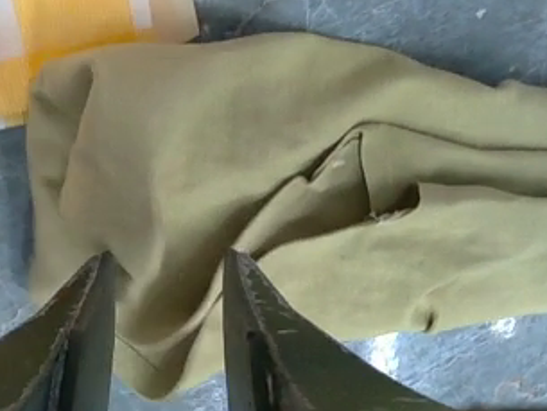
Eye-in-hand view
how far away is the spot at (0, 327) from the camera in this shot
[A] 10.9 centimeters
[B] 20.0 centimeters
B
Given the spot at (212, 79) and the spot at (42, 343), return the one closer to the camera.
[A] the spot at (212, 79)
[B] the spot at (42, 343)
B
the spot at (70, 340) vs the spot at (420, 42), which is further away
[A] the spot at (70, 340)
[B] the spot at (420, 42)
B
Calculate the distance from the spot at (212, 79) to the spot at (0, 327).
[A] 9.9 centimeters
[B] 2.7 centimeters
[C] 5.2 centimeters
A
